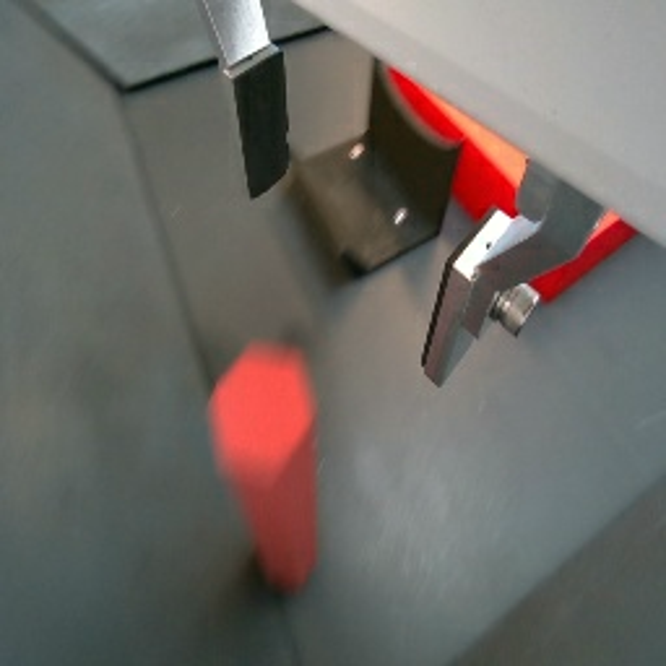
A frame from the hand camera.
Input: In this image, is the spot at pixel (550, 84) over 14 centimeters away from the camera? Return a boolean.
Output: false
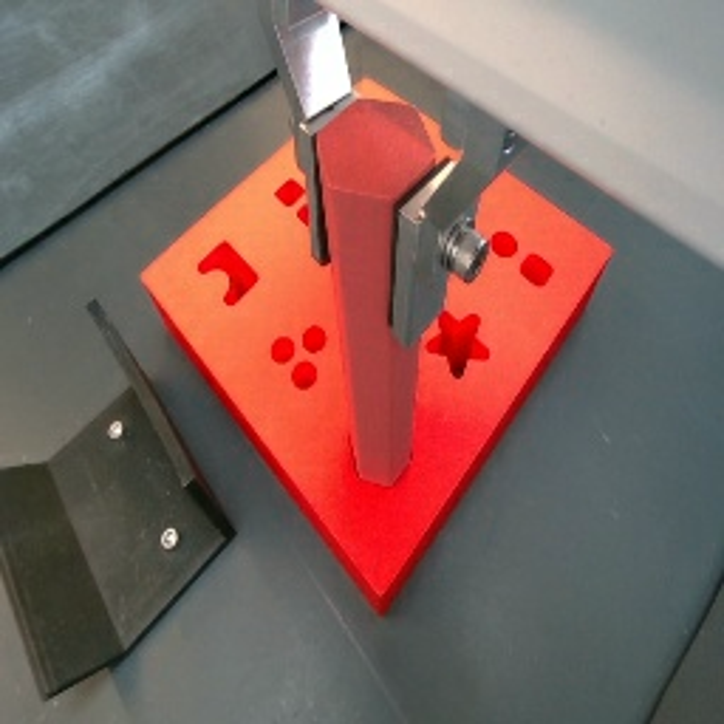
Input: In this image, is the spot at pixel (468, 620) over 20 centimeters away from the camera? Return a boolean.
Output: true
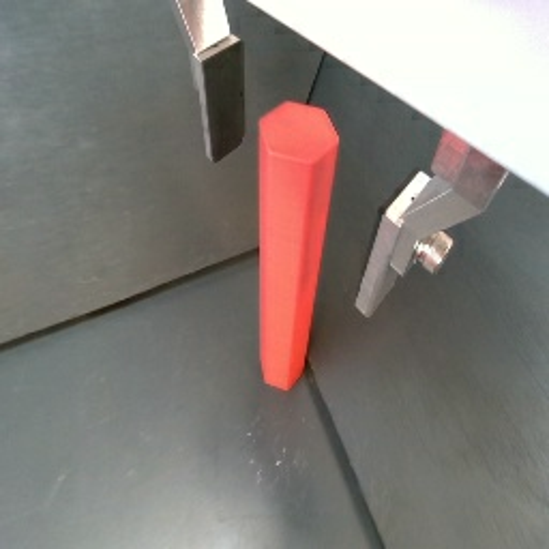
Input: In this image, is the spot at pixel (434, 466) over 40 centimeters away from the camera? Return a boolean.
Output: false
